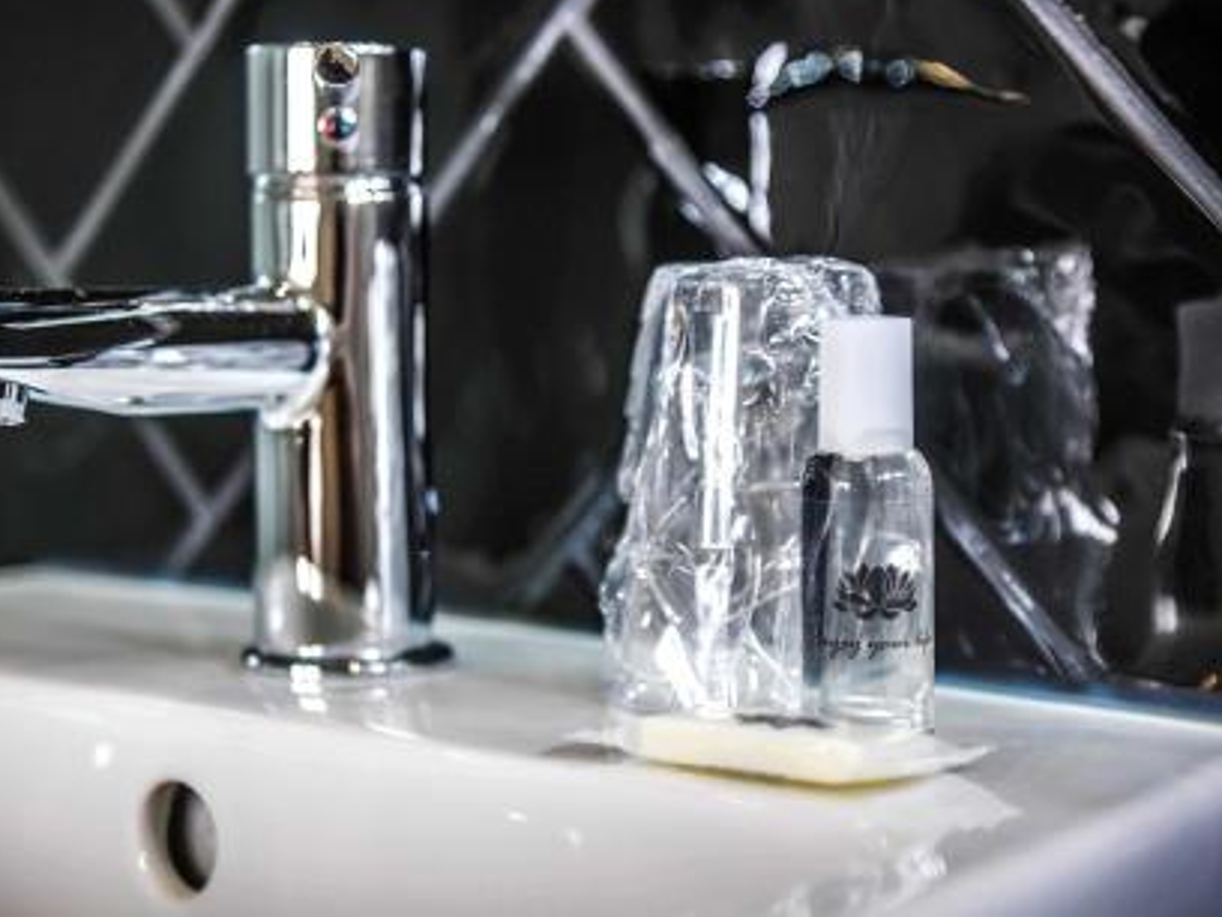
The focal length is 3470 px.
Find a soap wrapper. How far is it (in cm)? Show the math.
Position in the image: (786, 747)
Edges: (603, 735), (986, 753)
Size in pixels = sqrt((986 - 603)^2 + (753 - 735)^2) = 383 px
Actual size: about 7.5 cm
Depth = focal length * actual size / size in pixels = 3470 * 7.5 / 383 = 68.0 cm
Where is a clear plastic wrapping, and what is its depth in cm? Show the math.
Position in the image: (723, 480)
Edges: (687, 708), (753, 259)
Size in pixels = sqrt((753 - 687)^2 + (708 - 259)^2) = 454 px
Actual size: about 9.7 cm
Depth = focal length * actual size / size in pixels = 3470 * 9.7 / 454 = 74.1 cm
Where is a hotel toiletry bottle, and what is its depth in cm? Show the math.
Position in the image: (870, 534)
Edges: (864, 319), (876, 723)
Size in pixels = sqrt((876 - 864)^2 + (723 - 319)^2) = 404 px
Actual size: about 8.3 cm
Depth = focal length * actual size / size in pixels = 3470 * 8.3 / 404 = 71.3 cm
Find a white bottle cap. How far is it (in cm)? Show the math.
Position in the image: (867, 385)
Edges: (861, 457), (870, 316)
Size in pixels = sqrt((870 - 861)^2 + (457 - 316)^2) = 141 px
Actual size: about 2.9 cm
Depth = focal length * actual size / size in pixels = 3470 * 2.9 / 141 = 71.4 cm
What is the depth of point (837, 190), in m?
0.799
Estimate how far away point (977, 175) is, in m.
0.774
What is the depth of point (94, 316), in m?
0.769
